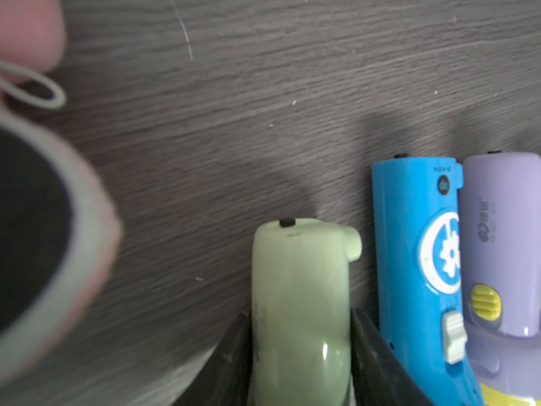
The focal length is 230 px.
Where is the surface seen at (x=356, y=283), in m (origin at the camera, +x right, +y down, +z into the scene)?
(0.046, 0.040, 0.117)

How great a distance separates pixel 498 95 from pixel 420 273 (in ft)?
0.442

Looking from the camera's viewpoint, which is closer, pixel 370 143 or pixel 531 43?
pixel 370 143

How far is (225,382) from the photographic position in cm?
6.7

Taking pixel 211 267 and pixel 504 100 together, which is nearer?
pixel 211 267

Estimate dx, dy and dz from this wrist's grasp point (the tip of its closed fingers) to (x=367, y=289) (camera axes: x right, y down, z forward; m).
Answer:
(0.041, -0.004, 0.023)

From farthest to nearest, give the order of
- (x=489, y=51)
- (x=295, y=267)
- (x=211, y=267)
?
(x=489, y=51) → (x=211, y=267) → (x=295, y=267)

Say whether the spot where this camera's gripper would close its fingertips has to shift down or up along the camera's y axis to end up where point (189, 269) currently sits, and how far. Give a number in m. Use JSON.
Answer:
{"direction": "up", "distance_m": 0.023}

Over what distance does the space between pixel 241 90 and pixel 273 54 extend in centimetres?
2.0

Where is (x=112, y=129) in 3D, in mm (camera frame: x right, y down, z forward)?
(-54, -24, 85)

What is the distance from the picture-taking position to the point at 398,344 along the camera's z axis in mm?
95

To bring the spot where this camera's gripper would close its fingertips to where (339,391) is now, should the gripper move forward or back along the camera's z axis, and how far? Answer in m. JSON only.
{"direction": "back", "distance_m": 0.024}

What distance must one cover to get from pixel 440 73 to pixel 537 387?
15.6 cm

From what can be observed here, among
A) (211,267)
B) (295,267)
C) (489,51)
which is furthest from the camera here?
(489,51)

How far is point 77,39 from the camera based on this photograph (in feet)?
0.262

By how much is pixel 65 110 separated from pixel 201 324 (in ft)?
0.281

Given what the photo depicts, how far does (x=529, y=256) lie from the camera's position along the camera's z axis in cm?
9.7

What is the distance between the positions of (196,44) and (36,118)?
55mm

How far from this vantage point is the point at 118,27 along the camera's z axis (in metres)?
0.082

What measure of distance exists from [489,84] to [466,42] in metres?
0.031

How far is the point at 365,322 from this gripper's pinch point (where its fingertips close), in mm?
28

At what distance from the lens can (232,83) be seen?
0.302 feet

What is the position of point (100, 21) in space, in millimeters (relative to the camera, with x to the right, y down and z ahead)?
(-56, -56, 81)

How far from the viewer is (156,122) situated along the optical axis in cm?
8.8

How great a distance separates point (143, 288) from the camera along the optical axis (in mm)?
93

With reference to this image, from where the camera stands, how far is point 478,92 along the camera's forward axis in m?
0.124
